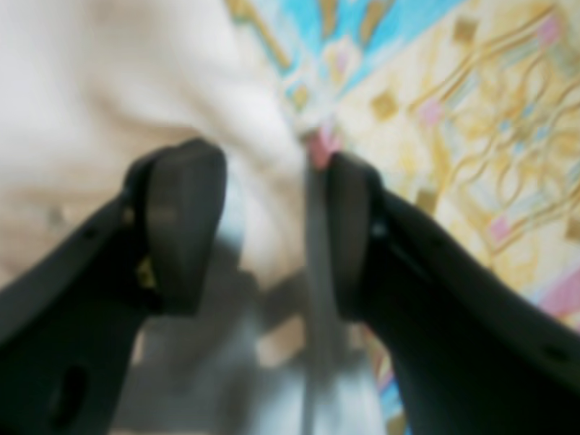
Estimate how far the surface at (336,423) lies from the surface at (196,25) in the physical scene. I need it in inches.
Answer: A string stretched from the surface at (196,25) to the surface at (336,423) would measure 5.6 in.
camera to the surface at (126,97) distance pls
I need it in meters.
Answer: The z-distance from the camera to the surface at (126,97) is 0.124 m.
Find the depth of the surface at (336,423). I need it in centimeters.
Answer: Relative to the camera, the surface at (336,423) sits at a depth of 14.2 cm.
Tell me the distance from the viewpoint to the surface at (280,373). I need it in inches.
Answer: The camera sees the surface at (280,373) at a depth of 5.4 in.
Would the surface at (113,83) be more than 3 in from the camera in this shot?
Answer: yes
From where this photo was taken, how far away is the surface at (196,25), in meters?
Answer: Along the camera's viewing axis, the surface at (196,25) is 0.123 m out.
